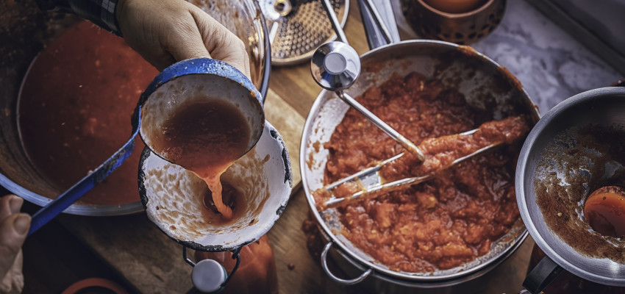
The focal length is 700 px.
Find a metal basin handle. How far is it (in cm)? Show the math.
Pixel: (336, 278)
Edges: (321, 256), (360, 281)
Apparent size = √((360 - 321)² + (281 - 256)²) = 46 px
Actual size ≈ 5.1 cm
Distance from the camera = focal length · actual size / apparent size = 700 · 5.1 / 46 = 77.6 cm
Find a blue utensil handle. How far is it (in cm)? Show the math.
Pixel: (87, 180)
Edges: (28, 234), (140, 121)
Apparent size = √((140 - 28)² + (234 - 121)²) = 159 px
Actual size ≈ 14.3 cm
Distance from the camera = focal length · actual size / apparent size = 700 · 14.3 / 159 = 63.0 cm
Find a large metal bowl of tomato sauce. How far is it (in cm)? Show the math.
Pixel: (452, 76)
Edges: (355, 283), (454, 45)
Apparent size = √((454 - 355)² + (283 - 45)²) = 258 px
Actual size ≈ 30.7 cm
Distance from the camera = focal length · actual size / apparent size = 700 · 30.7 / 258 = 83.3 cm
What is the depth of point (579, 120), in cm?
71.2
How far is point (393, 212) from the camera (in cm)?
82.8
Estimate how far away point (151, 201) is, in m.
0.66
